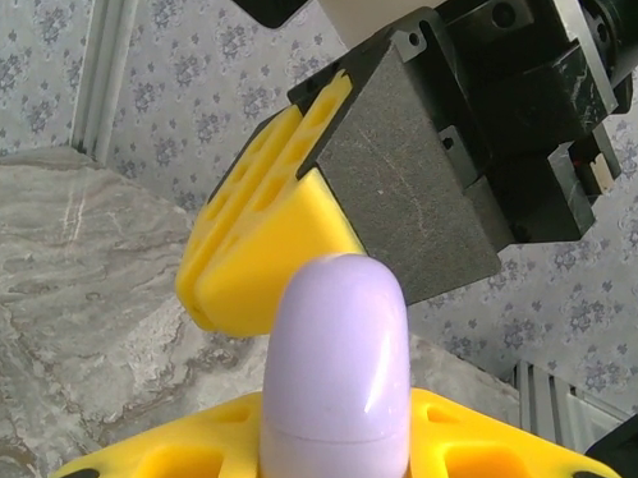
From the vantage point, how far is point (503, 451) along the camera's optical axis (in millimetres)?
68

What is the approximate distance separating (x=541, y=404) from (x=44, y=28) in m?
0.793

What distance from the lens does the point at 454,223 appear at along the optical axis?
0.113 m

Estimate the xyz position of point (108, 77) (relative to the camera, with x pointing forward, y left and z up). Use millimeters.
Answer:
(761, 321, 246)

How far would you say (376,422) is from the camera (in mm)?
61

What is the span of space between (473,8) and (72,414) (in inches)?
14.84

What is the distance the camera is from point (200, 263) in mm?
121

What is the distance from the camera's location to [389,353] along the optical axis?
0.214 feet

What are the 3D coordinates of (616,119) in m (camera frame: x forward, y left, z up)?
(0.556, -0.337, 0.135)

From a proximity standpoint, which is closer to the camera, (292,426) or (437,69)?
(292,426)

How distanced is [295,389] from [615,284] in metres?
0.659

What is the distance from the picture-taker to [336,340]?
64mm

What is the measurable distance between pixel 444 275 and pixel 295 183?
40 mm

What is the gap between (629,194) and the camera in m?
0.572

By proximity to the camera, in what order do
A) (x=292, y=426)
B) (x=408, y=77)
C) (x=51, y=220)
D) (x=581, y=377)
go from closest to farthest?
(x=292, y=426) → (x=408, y=77) → (x=51, y=220) → (x=581, y=377)

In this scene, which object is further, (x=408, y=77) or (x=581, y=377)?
(x=581, y=377)

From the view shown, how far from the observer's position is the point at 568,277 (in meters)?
0.626

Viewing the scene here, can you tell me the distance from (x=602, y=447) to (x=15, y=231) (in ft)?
1.866

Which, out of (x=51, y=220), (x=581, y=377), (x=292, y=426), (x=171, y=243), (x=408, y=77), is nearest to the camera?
(x=292, y=426)

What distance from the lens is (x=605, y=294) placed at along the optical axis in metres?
0.616

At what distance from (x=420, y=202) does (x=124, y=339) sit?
40.6cm

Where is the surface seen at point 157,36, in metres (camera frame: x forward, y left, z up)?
(0.728, 0.235, 0.296)
